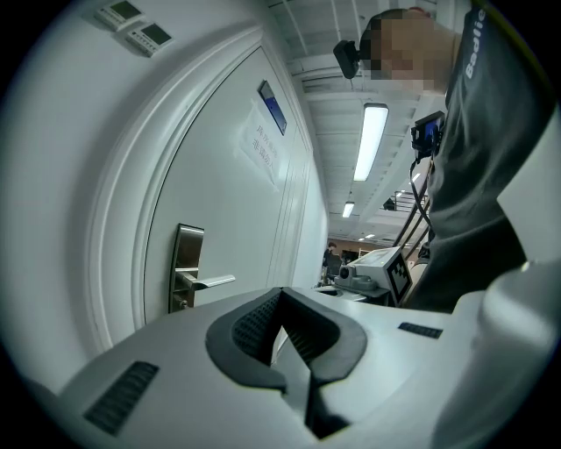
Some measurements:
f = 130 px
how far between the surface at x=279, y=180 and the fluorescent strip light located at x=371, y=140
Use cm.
~109.1 centimetres
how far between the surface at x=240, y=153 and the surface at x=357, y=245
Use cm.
~528.8 centimetres
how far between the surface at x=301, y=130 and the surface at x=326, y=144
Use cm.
~89.6 centimetres
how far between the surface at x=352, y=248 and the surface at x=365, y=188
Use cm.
~280.6 centimetres
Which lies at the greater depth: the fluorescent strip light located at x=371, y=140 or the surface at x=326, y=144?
the surface at x=326, y=144
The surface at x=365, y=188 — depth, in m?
~2.461 metres
